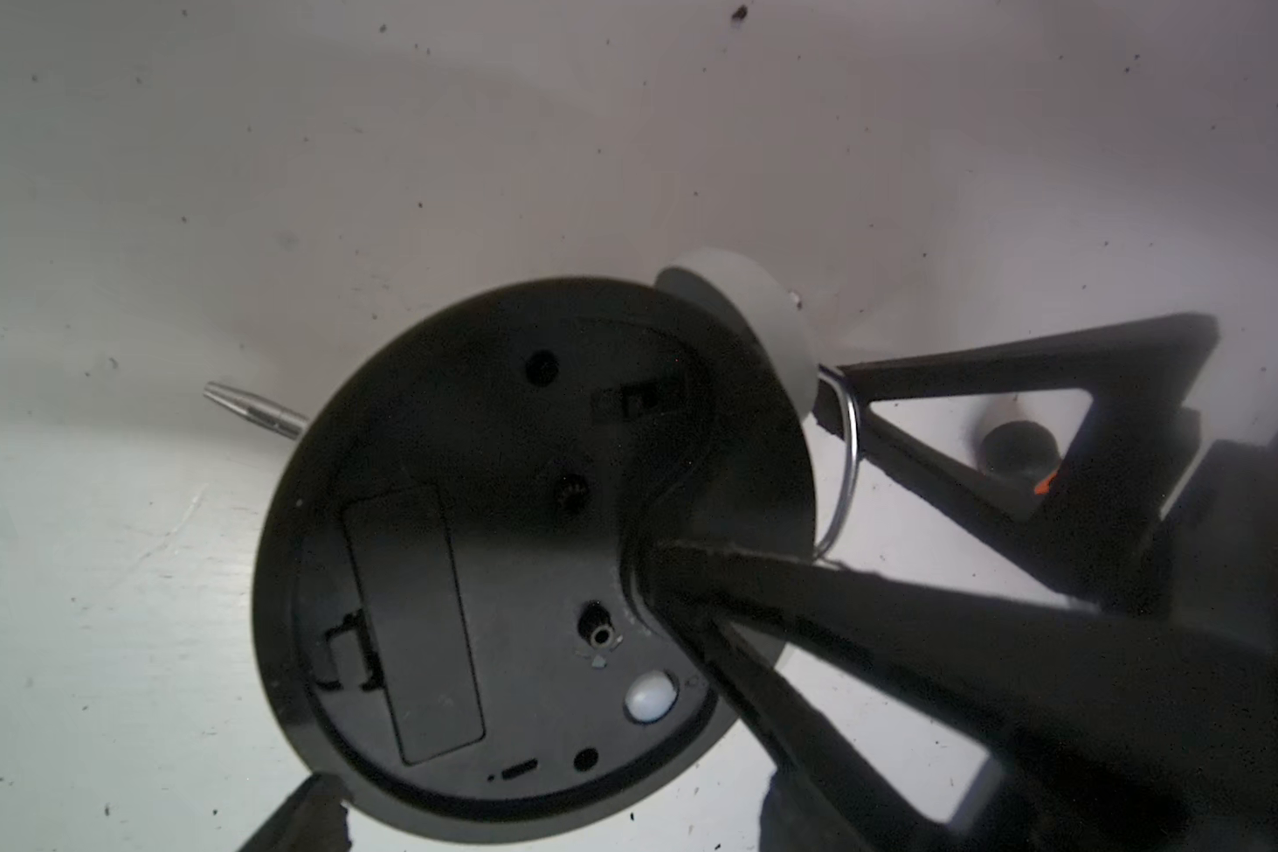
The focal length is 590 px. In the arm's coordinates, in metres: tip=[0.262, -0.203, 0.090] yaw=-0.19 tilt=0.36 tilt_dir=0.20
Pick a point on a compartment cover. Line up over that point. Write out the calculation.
Compartment cover: at (413, 617)
Spot straight below the gripper: (513, 690)
Gap right in the picture ≈ -0.018 m
Gap up in the picture ≈ 0.020 m
Picture right, in the arm's axes = (cos(yaw), sin(yaw)) = (cos(-0.19), sin(-0.19)) = (0.982, -0.189)
Picture up, in the arm's axes = (-sin(yaw), cos(yaw)) = (0.189, 0.982)
Move = gap right × picture right + gap up × picture up = -0.018 × (0.982, -0.189) + 0.020 × (0.189, 0.982) = (-0.014, 0.023) m
Target = tip + move = (0.262, -0.203) + (-0.014, 0.023) = (0.248, -0.180) m
Length of the move = √((-0.014)² + 0.023²) = 0.027 m
Already lined up (within 0.02 m)? 0.027 ≥ 0.02, so no
